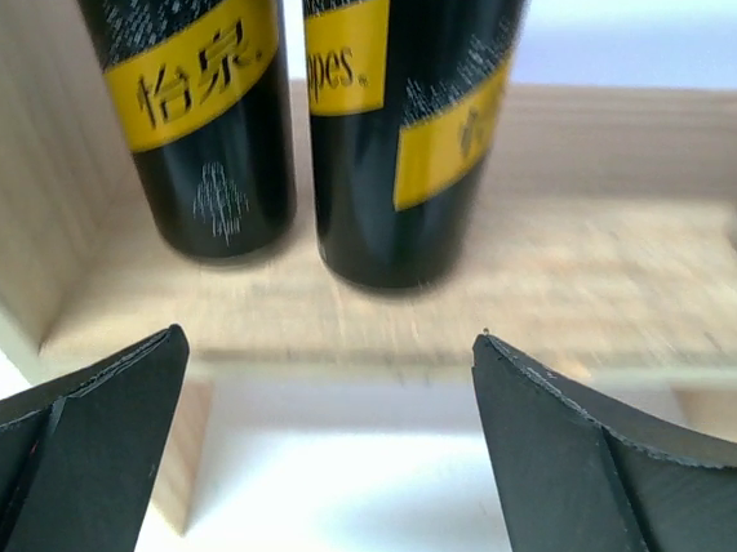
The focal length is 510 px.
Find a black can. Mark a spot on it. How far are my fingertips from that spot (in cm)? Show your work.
Where the fingertips would meet: pixel (327, 343), depth ≈ 14.9 cm
Black can: pixel (187, 41), depth ≈ 13.0 cm
Forward = object depth - fingertip depth = 13.0 - 14.9 = -1.9 cm
Right of the fingertips ≈ -3.6 cm
Down from the fingertips ≈ -8.0 cm
Total distance = sqrt(forward^2 + right^2 + down^2) = sqrt((-1.9)^2 + (-3.6)^2 + (-8.0)^2) = 9.0 cm
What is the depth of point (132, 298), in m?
0.18
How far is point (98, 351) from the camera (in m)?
0.17
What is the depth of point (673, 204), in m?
0.23
